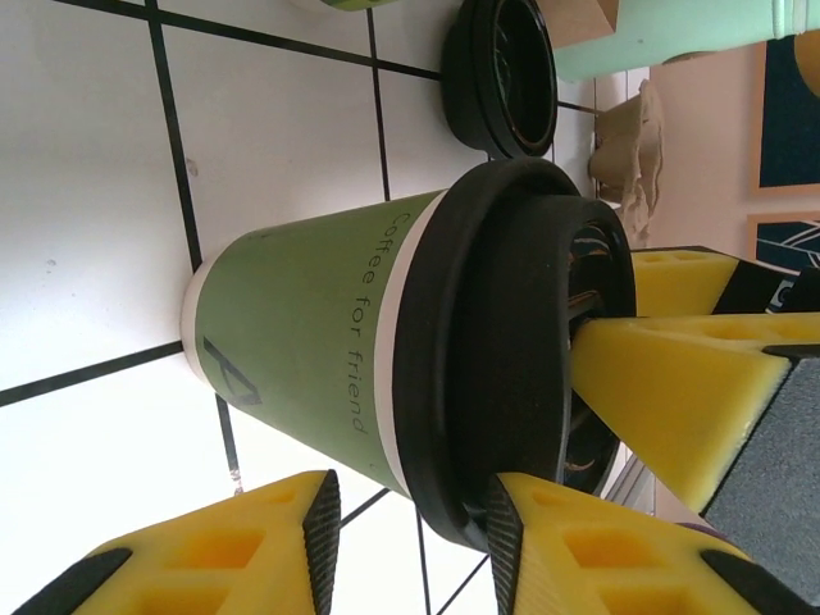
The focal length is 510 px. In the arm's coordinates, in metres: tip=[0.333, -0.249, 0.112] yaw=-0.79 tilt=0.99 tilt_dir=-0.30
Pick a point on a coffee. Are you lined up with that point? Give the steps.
Coffee: at (320, 340)
Where the gripper would land if it went straight down: (415, 494)
Offset right in the image ~ -0.001 m
Offset up in the image ~ 0.028 m
Image right, in the arm's axes = (cos(yaw), sin(yaw)) = (cos(-0.79), sin(-0.79)) = (0.704, -0.710)
Image up, in the arm's axes = (-sin(yaw), cos(yaw)) = (0.710, 0.704)
Move = offset right * image right + offset up * image up = -0.001 * (0.704, -0.710) + 0.028 * (0.710, 0.704) = (0.019, 0.020) m
Target = tip + move = (0.333, -0.249) + (0.019, 0.020) = (0.352, -0.229) m
Length of the move = sqrt(0.019**2 + 0.020**2) = 0.028 m
Lined up (within 0.02 m)? 0.028 >= 0.02, so no
